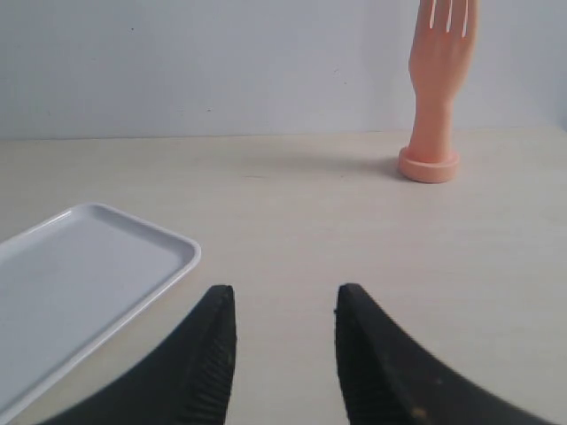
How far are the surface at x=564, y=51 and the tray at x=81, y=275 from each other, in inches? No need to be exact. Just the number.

27

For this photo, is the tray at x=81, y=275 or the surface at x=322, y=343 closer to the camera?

surface at x=322, y=343

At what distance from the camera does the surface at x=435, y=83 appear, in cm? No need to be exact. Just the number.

49

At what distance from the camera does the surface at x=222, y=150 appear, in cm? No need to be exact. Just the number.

65

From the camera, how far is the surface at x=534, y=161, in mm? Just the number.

592

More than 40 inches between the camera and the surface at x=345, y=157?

No.

